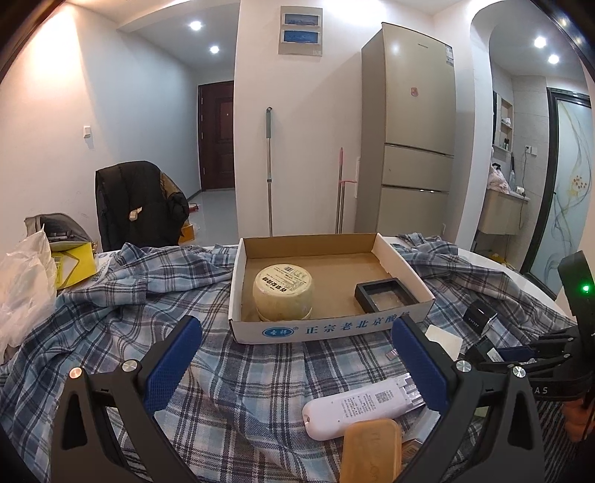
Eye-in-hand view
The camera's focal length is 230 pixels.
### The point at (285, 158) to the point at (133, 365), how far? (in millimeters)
Straight line: 1682 mm.

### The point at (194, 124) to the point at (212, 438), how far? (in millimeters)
Straight line: 4560 mm.

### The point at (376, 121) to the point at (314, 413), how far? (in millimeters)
Straight line: 1482 mm.

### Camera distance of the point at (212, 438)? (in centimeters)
It's about 13.1 cm away.

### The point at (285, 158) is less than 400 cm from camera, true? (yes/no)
Yes.

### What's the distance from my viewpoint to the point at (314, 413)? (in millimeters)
Maybe 149 mm.

